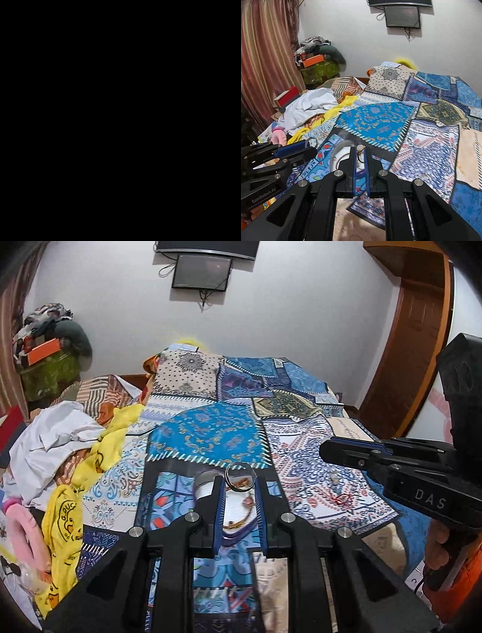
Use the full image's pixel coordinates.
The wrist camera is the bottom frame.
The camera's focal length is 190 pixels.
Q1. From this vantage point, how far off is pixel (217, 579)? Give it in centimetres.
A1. 15.9

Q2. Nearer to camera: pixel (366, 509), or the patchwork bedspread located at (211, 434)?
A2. pixel (366, 509)

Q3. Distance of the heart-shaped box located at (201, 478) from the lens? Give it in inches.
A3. 9.6

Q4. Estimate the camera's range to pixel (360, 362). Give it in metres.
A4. 1.708

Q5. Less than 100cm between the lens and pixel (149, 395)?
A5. Yes.

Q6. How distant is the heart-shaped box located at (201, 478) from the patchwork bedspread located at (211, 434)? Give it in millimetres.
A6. 128

